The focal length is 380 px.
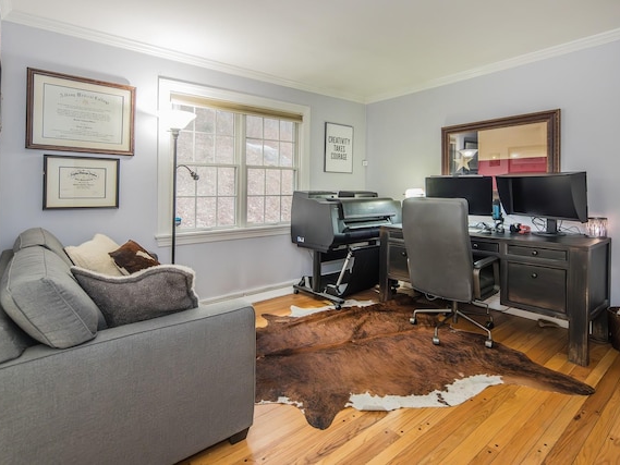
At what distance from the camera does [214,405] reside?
1602 millimetres

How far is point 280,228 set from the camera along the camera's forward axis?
4.22 m

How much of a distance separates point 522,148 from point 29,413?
3.80m

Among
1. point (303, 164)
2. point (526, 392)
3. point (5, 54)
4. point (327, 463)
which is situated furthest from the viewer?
point (303, 164)

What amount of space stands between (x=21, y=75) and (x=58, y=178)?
0.74 meters

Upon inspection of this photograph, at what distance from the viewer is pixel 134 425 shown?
1392mm

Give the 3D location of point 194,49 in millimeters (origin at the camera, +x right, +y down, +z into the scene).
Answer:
(-1003, -1593, 3315)

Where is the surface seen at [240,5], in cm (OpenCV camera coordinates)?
(-46, -151, 254)

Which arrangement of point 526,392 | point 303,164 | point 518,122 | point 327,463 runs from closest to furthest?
point 327,463 < point 526,392 < point 518,122 < point 303,164

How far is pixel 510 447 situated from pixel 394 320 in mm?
1640

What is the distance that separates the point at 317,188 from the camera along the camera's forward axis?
14.9 ft

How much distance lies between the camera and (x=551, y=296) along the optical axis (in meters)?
2.70

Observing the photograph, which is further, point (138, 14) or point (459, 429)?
point (138, 14)

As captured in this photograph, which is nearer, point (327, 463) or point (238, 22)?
point (327, 463)

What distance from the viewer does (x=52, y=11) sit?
264cm

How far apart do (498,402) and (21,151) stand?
3526mm

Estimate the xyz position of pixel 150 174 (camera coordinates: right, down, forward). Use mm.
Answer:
(-1389, -505, 3338)

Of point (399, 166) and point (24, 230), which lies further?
point (399, 166)

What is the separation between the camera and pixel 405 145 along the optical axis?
4479mm

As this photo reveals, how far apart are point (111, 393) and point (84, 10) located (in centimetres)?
259

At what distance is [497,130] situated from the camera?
3591mm

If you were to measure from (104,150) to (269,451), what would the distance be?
8.42ft

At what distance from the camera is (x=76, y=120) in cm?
293
